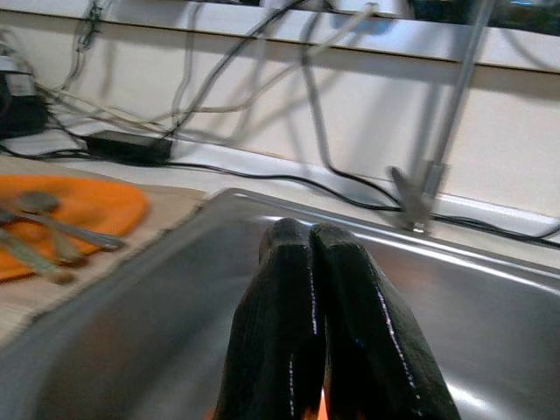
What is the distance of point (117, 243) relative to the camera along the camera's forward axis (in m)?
0.318

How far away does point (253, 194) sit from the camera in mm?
482

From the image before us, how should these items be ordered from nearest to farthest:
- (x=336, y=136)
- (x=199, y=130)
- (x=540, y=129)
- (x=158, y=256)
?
1. (x=158, y=256)
2. (x=540, y=129)
3. (x=336, y=136)
4. (x=199, y=130)

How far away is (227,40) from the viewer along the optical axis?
49.6cm

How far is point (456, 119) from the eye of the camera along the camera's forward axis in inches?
14.80

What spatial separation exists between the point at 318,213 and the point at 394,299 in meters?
0.386

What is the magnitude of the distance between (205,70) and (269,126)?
4.95 inches

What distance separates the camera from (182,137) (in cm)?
57.7

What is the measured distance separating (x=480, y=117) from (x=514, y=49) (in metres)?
0.079

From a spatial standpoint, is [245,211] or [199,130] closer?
[245,211]

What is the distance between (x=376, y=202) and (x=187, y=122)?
1.050ft

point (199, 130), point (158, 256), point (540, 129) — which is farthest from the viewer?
point (199, 130)

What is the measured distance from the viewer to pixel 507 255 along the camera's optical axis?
40.0 centimetres

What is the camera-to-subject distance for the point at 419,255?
398mm

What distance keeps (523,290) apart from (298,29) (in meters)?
0.391

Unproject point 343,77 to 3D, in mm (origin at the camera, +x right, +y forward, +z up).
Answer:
(88, 462, 169)

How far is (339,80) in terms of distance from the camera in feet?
1.525

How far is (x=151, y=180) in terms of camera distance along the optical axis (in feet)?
1.662

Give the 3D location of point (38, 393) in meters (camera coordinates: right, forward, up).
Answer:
(-0.138, 0.205, -0.109)

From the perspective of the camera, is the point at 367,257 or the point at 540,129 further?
the point at 540,129

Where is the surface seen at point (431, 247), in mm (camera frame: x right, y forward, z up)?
(179, 403, -48)

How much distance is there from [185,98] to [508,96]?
437 millimetres

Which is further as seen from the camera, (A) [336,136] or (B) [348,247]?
(A) [336,136]
